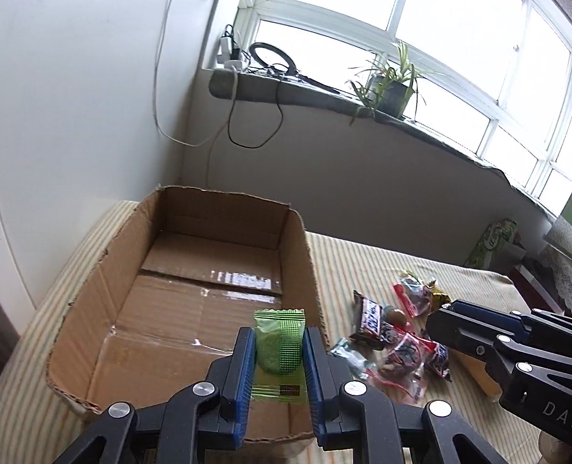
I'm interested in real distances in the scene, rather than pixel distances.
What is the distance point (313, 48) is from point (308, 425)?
153.4 cm

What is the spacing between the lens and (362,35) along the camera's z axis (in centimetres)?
116.0

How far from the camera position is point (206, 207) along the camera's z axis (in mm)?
322

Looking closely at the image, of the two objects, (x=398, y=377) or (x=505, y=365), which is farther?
(x=398, y=377)

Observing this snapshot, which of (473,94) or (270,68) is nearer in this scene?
(270,68)

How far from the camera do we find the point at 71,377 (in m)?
0.120

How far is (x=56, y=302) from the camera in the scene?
0.652ft

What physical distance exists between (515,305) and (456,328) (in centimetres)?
50.0

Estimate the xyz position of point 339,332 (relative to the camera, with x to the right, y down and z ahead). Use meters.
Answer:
(0.055, 0.102, 0.270)

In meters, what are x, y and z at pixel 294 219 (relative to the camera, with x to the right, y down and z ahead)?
(0.010, -0.014, 0.315)

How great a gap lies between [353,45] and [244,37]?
0.554 meters

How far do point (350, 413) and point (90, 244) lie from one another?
1.104 ft

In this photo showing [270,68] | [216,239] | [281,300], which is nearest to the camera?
[281,300]

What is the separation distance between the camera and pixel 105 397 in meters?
0.143

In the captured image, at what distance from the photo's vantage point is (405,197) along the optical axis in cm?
82.0

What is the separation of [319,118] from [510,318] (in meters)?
0.671

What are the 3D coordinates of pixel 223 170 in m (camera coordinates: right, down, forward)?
(-0.171, -0.171, 0.748)

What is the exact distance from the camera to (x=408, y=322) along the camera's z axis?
0.989 feet

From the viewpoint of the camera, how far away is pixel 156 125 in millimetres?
468

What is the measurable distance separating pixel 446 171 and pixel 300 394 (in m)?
0.883

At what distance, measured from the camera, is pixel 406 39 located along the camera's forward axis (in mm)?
1184

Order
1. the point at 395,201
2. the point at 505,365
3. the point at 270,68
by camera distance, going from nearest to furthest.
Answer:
1. the point at 505,365
2. the point at 395,201
3. the point at 270,68

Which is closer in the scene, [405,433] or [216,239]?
[405,433]
